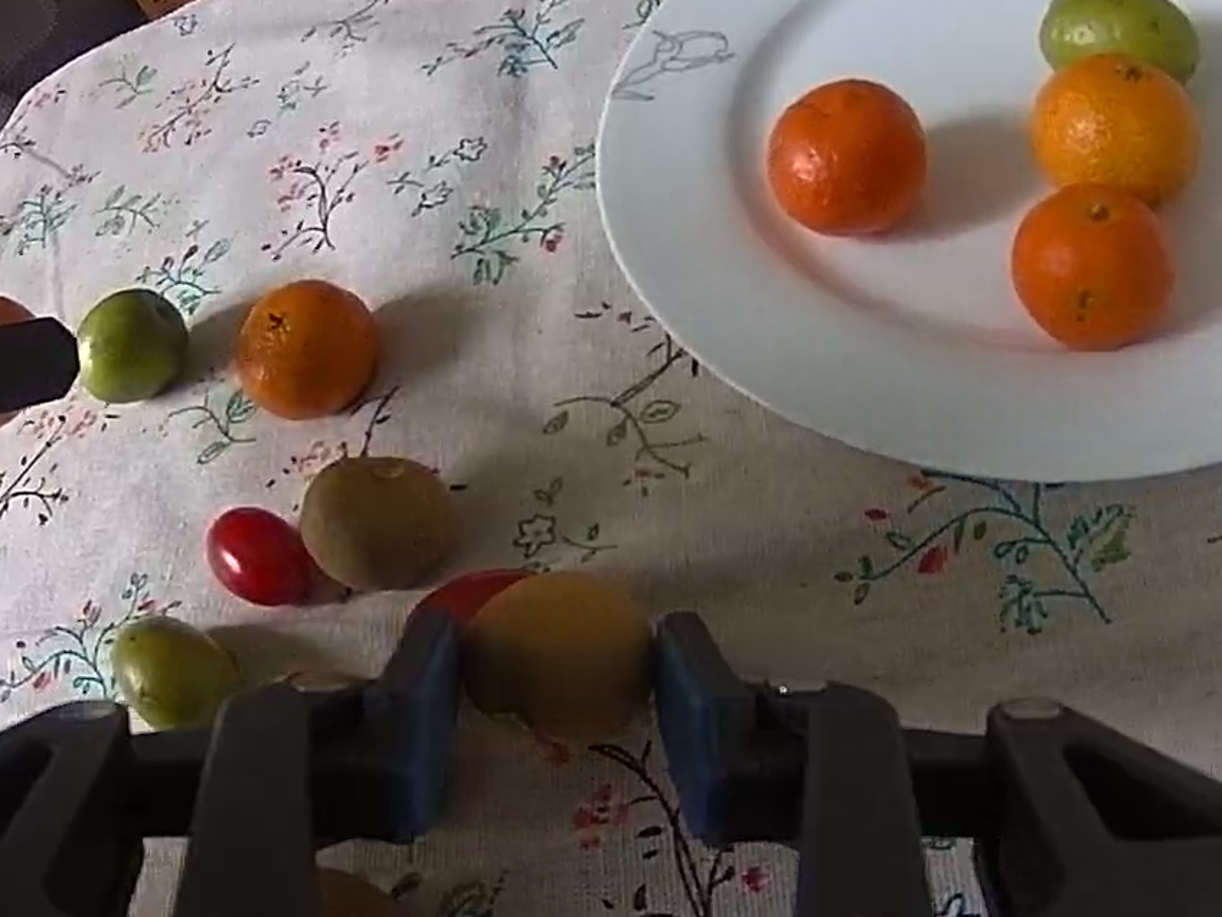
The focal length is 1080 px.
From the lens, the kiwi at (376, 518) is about 20.1 centimeters away.
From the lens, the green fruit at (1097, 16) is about 19.7 centimeters away.
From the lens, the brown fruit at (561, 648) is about 13.8 centimeters away.
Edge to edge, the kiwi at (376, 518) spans 3.1 centimeters.
